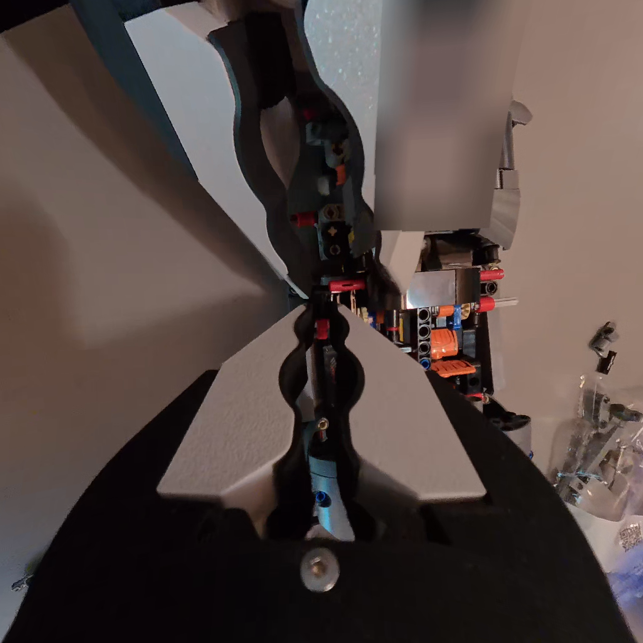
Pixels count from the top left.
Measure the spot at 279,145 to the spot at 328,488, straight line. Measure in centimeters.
~14.7 cm
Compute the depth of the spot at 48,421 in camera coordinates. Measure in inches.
~6.4 in
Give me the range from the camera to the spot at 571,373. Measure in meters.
~0.222 m
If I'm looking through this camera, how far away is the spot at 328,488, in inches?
~5.8 in
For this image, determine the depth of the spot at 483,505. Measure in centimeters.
~6.0 cm
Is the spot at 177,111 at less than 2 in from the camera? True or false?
false
